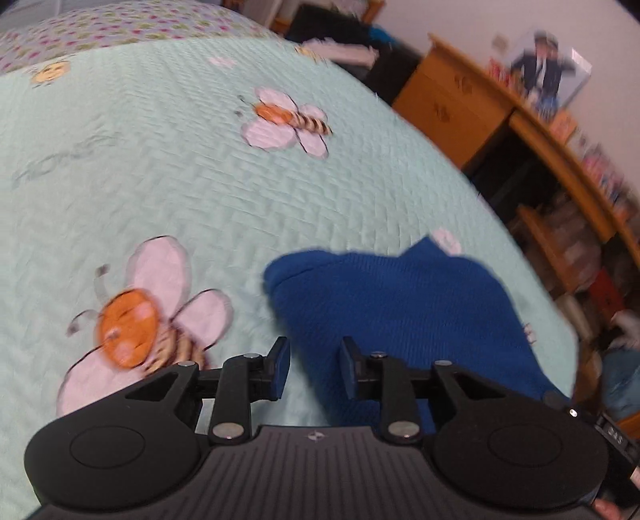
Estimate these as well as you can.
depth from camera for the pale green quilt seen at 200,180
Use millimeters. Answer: 240 mm or so.
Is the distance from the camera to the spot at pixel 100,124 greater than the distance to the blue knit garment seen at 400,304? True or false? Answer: true
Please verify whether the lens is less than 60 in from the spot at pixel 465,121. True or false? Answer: true
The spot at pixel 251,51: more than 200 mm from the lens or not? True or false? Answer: true
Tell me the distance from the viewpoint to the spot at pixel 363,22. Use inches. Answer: It's 55.6 in away.
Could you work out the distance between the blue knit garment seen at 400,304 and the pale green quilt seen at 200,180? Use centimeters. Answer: Straight line: 19.4 cm.
